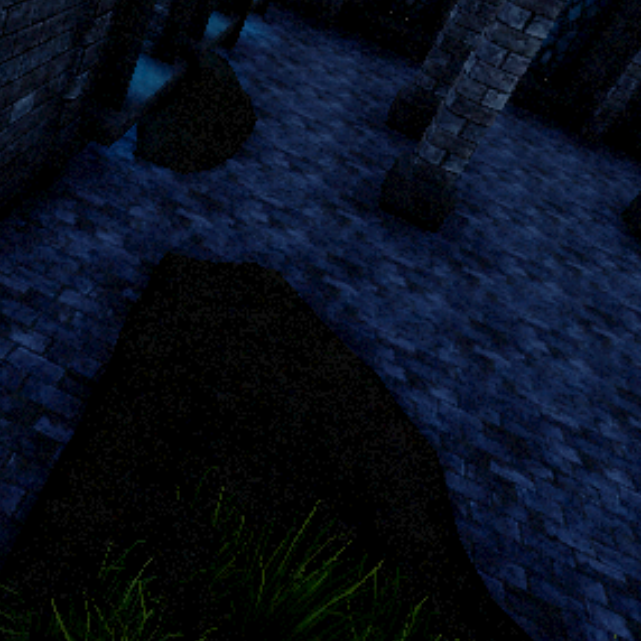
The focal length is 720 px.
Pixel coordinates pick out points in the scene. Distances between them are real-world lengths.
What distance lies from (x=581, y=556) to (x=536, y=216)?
6146mm

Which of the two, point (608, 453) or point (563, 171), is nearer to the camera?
point (608, 453)

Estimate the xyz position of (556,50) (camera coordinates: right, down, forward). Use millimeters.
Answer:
(4735, -5657, 15354)

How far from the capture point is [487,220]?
9738 millimetres

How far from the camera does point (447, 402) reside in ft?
20.3

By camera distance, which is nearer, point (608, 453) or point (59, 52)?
point (59, 52)

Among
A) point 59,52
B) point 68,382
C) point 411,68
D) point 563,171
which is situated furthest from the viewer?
point 411,68

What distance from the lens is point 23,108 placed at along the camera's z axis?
4585 mm

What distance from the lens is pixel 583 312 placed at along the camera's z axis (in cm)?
875

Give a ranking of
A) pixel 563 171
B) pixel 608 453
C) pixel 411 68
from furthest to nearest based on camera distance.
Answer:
pixel 411 68 > pixel 563 171 > pixel 608 453

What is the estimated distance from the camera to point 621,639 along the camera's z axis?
509 centimetres

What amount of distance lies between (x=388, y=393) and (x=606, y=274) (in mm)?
5276

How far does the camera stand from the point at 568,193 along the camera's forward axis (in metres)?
12.2

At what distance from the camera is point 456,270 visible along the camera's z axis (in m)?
8.17

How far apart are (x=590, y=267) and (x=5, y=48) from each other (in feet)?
26.4

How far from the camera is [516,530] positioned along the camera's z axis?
17.7 feet

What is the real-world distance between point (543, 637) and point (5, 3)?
4796 mm

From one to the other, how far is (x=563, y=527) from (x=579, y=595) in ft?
1.76

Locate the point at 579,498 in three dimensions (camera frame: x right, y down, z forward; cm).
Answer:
(183, 125, 601)

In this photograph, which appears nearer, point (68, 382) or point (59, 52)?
point (68, 382)

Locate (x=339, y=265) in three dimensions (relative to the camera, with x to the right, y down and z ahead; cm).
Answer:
(13, -57, 711)

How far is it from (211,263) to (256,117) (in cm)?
379

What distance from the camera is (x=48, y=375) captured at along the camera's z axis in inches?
172
